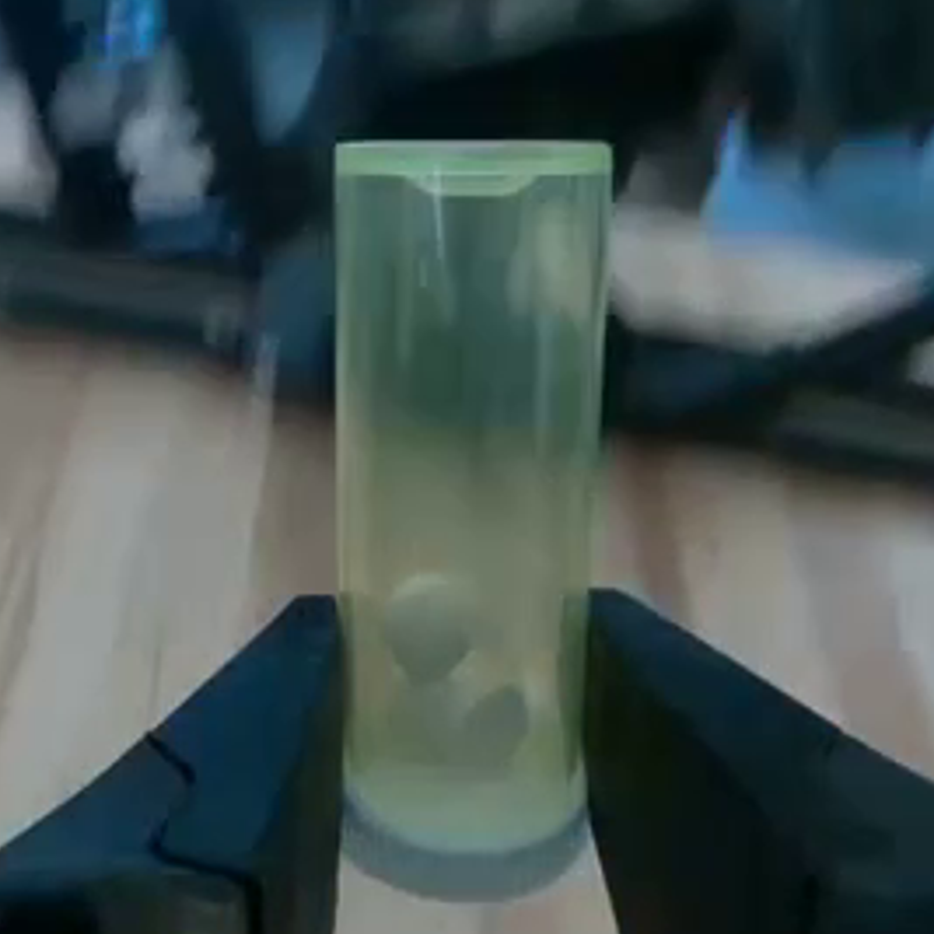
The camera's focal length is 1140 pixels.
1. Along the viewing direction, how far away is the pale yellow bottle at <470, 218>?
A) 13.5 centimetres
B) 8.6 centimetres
B
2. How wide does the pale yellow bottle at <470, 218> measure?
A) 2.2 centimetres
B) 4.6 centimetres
A
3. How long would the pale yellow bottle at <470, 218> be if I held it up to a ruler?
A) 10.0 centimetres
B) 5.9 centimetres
B
